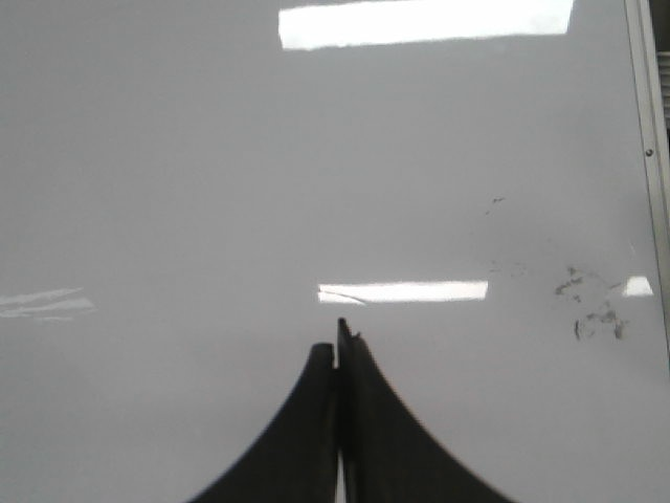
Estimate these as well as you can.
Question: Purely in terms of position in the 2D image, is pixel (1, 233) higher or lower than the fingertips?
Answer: higher

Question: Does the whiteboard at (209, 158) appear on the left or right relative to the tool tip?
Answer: left

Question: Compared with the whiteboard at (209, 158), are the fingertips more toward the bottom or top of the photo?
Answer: bottom

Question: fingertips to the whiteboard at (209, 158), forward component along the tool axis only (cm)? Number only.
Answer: 32.4

